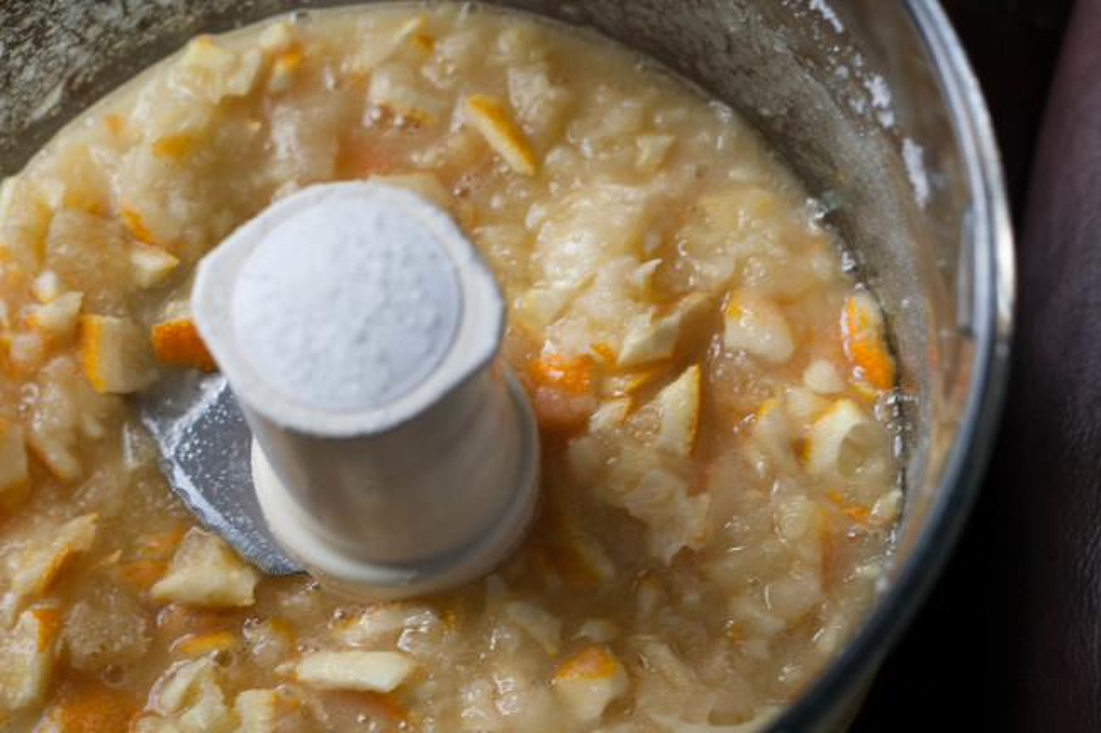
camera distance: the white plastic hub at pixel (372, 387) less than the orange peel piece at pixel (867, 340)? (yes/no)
Yes
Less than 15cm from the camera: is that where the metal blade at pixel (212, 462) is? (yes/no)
No
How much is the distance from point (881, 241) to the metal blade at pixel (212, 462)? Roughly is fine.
11cm
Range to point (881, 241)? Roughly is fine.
33cm
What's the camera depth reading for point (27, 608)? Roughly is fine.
31cm
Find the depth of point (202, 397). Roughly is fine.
33cm
